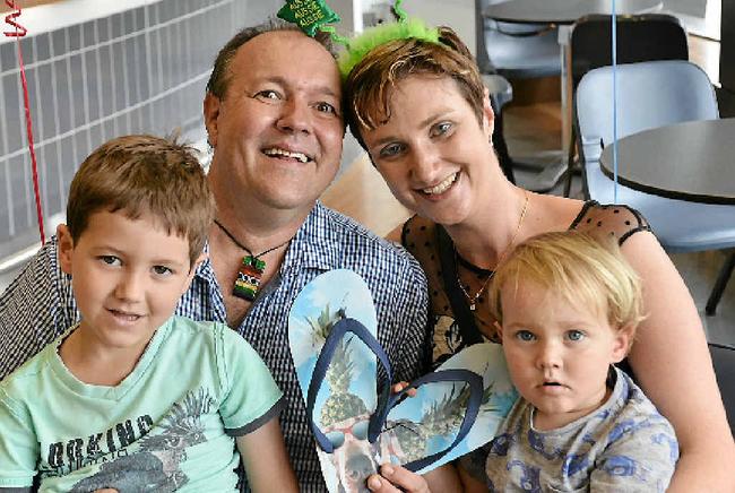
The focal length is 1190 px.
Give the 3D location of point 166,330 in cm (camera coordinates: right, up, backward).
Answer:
(-30, -13, -181)

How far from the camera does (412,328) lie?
2084 millimetres

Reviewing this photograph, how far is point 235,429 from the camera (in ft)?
5.91

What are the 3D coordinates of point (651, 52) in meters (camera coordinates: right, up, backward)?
(1.22, 0.84, -5.12)

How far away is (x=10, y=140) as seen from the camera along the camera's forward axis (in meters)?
3.32

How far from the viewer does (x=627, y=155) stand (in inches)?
148

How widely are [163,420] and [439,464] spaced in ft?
1.49

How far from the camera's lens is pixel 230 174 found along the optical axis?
2039mm

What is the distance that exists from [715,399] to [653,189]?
5.38 feet

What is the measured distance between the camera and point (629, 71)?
4.44 m

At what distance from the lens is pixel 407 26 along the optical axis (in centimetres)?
201

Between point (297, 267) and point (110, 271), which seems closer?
point (110, 271)

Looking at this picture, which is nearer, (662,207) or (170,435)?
(170,435)

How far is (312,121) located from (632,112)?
269 cm

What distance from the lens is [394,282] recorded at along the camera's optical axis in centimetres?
207

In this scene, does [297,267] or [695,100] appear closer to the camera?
[297,267]

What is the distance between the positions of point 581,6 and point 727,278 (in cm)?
218

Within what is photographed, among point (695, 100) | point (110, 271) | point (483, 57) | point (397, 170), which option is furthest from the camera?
point (483, 57)

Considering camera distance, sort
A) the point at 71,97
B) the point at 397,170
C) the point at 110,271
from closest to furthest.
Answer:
the point at 110,271, the point at 397,170, the point at 71,97

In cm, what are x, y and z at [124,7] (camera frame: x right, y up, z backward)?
(-75, 74, -369)

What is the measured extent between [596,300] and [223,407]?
0.58 meters

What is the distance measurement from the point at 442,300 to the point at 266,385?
16.3 inches

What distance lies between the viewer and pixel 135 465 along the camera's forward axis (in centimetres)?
174
